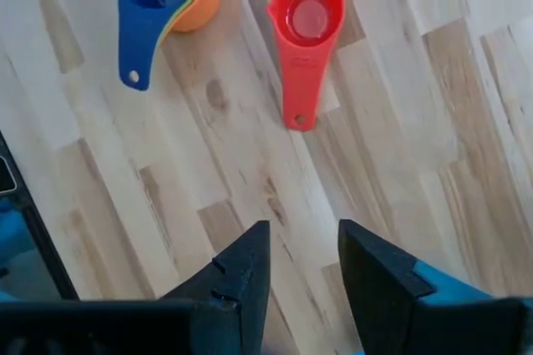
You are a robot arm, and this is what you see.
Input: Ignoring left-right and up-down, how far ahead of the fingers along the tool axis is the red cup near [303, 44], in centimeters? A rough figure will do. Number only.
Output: 21
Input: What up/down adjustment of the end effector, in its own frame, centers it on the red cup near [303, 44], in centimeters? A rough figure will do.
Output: 7 up
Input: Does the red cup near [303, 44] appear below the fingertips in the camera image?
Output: no
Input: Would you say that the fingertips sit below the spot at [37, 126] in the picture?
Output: yes
